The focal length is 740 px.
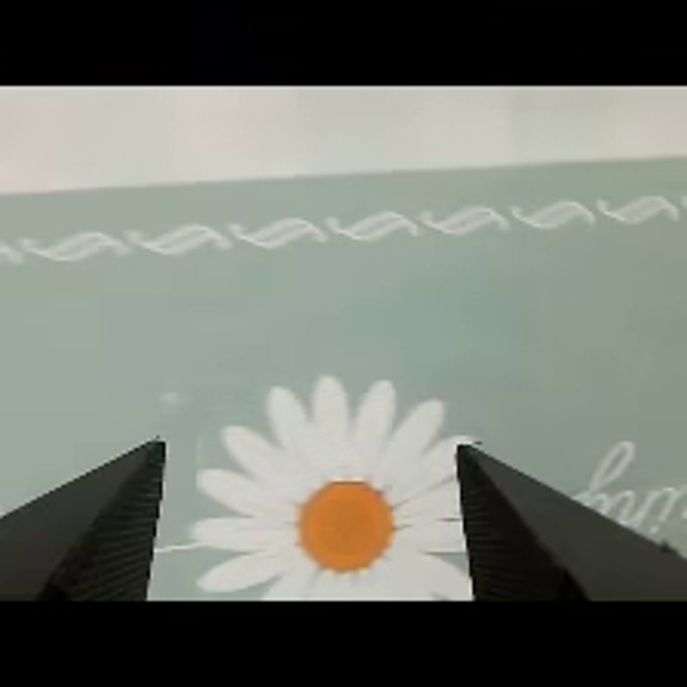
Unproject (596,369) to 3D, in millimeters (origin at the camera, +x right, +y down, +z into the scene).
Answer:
(111, 6, 296)

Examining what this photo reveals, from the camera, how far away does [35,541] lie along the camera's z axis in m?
0.08

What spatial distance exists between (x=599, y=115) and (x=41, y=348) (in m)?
0.22

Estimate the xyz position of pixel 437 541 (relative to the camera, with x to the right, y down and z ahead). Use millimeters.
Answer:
(47, 75, 299)

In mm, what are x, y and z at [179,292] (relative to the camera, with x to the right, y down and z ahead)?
(-50, -22, 262)

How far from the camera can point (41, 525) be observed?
3.40 inches

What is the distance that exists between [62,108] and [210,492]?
145 millimetres

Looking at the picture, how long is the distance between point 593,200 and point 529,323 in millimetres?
53

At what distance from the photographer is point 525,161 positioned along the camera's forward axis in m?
0.27

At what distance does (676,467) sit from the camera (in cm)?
31.1

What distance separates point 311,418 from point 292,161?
9.5cm

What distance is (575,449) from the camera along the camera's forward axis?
0.30 m

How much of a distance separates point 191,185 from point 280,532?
5.31 inches

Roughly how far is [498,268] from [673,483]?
12.4 cm

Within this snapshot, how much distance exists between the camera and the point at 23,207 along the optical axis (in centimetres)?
24.7

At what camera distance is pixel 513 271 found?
282 millimetres

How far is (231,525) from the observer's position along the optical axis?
0.28 m

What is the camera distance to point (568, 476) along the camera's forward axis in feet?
0.99
